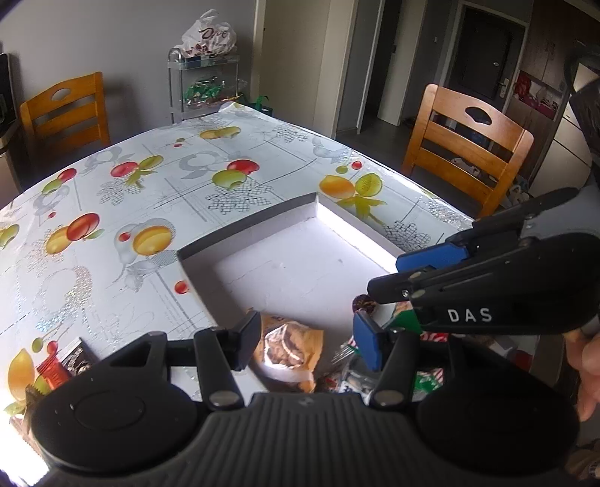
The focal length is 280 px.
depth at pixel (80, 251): 28.3 centimetres
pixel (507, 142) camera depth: 69.6 centimetres
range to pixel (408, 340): 9.1 centimetres
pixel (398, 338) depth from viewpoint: 9.5 centimetres
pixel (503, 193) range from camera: 76.1 centimetres
